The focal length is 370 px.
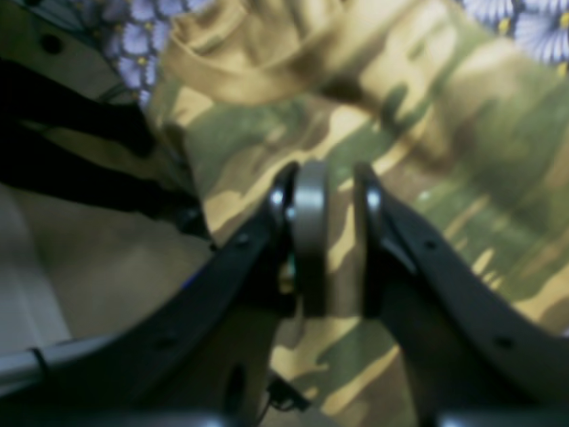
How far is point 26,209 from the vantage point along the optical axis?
156.5 centimetres

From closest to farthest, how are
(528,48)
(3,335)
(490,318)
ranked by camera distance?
(490,318) → (528,48) → (3,335)

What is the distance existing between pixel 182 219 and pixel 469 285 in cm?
112.3

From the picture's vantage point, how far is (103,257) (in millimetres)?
1347

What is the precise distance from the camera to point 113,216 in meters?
1.35

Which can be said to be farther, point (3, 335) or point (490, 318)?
point (3, 335)

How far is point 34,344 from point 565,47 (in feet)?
4.97

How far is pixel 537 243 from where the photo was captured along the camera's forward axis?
4.83 inches

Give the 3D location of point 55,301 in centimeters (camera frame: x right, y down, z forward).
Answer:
(-78.6, 30.9, 141.9)

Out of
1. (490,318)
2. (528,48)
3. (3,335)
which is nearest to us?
(490,318)

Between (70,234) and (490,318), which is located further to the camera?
(70,234)

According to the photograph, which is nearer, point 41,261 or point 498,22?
point 498,22

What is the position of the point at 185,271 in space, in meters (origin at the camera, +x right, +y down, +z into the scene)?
(-0.291, 0.176, 1.182)

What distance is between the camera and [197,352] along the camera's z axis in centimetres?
5.9

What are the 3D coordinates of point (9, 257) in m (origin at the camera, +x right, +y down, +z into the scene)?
(-0.930, 0.153, 1.413)

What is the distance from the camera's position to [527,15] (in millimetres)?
175

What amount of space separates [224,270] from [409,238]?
0.04 m

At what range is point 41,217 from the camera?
1.52 meters

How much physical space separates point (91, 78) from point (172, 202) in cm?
69.4

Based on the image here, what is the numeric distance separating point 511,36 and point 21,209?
1787mm

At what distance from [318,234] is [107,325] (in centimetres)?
138.9

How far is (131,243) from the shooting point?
1.30 meters

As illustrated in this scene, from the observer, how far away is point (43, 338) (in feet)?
4.29
